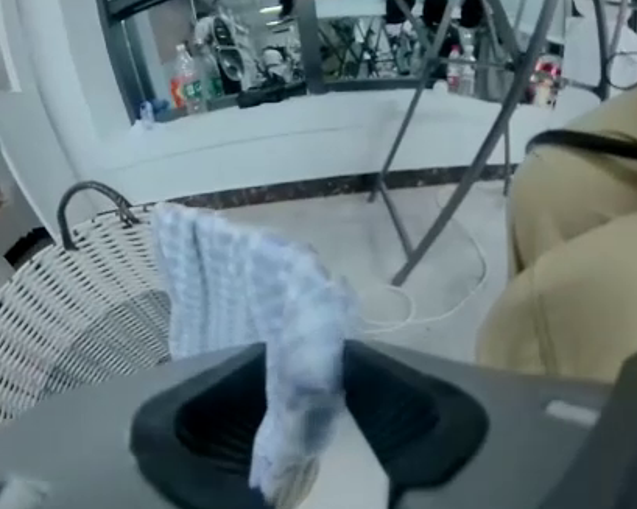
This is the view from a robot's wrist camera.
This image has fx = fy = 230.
The camera is separated from pixel column 156, row 167 by 0.79 m.
The distance from pixel column 226, row 153 to pixel column 334, row 83 is 0.59 m.
The distance from the camera to pixel column 312, row 101 comes out to 0.84 m.
The segment joining pixel column 267, row 200 and pixel column 407, row 181 has a length of 0.61 m.
Pixel column 334, row 83 sits 0.90 m from the camera.
As for pixel column 226, row 153 and pixel column 267, row 200, the farther away is pixel column 267, row 200.
Pixel column 407, row 181 is at a depth of 0.97 m.
